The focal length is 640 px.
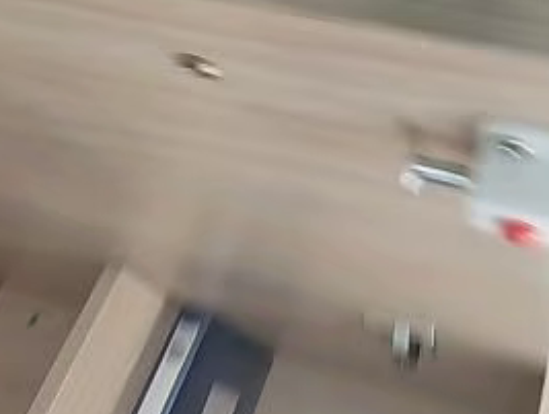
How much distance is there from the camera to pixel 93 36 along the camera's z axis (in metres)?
0.173

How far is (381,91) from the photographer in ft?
0.486

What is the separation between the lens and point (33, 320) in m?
0.782

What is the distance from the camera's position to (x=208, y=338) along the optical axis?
25.24 inches

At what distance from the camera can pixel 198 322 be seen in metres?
0.631

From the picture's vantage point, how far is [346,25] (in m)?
0.132

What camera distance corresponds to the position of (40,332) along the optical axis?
0.772 metres

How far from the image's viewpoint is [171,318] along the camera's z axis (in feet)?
2.065
